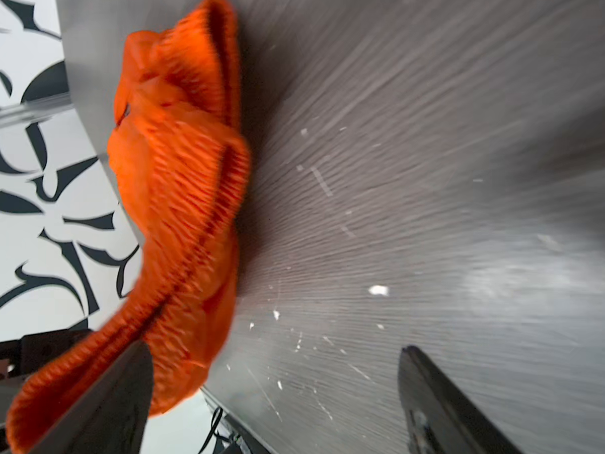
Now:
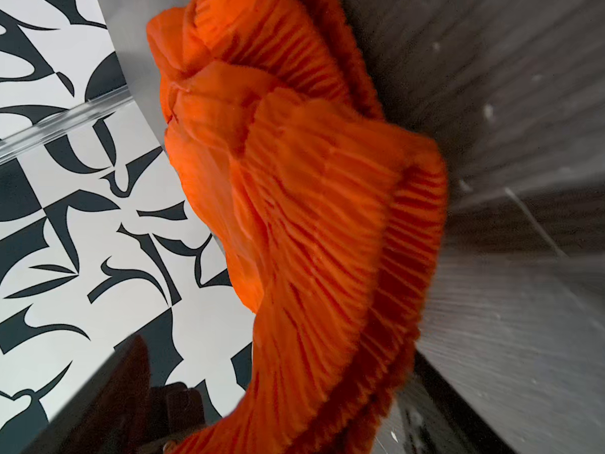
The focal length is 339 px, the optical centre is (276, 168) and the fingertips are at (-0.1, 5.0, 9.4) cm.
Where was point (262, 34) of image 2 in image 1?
[191, 66]
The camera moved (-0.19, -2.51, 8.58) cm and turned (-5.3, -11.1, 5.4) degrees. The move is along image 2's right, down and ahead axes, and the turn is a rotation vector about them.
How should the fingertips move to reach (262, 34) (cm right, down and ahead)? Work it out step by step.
Match in image 1: (191, 66)
Lens distortion: small, but non-square pixels can throw off triangulation
Estimated depth ≈ 8.8 cm
Right of the camera ≈ -0.4 cm
Down from the camera ≈ -3.3 cm
From the fingertips = (right, down, depth) - fingertips = (-0.4, -3.3, 8.8) - (-0.1, 5.0, 9.4) = (-0.3, -8.3, -0.6) cm
Would the fingertips close on that exact spot? no
